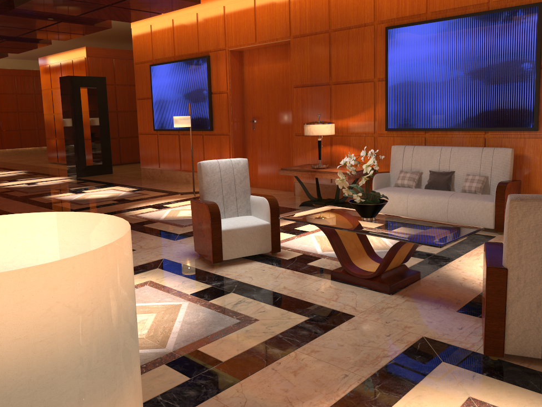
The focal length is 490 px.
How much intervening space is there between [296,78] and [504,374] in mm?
6255

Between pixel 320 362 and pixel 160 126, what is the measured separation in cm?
883

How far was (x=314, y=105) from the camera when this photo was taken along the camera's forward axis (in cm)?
794

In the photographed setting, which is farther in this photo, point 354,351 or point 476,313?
point 476,313

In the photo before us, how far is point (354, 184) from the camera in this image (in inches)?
172

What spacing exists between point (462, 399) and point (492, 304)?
21.5 inches

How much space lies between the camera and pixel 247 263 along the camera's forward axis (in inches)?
188

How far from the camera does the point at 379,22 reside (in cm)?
696

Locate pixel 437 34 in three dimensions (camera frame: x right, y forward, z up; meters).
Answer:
(2.17, 6.34, 2.20)

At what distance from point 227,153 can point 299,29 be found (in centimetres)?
280

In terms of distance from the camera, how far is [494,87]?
235 inches

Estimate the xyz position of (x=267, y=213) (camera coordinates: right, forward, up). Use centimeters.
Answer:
(-3, 491, -10)

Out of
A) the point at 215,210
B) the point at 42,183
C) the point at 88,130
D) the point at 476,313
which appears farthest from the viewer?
the point at 88,130

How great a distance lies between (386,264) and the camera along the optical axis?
3.93 m

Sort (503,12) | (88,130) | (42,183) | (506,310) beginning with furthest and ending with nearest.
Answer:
(88,130), (42,183), (503,12), (506,310)

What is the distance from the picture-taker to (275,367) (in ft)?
9.27

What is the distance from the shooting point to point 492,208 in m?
5.56

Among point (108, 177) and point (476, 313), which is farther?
point (108, 177)

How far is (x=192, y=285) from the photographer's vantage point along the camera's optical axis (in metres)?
4.22

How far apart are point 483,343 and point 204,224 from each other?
2.70 m

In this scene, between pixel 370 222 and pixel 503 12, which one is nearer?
pixel 370 222

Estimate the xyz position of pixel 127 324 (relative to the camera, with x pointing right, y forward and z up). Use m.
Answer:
(-0.18, 0.62, -0.15)

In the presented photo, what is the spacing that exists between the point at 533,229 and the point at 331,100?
551 cm
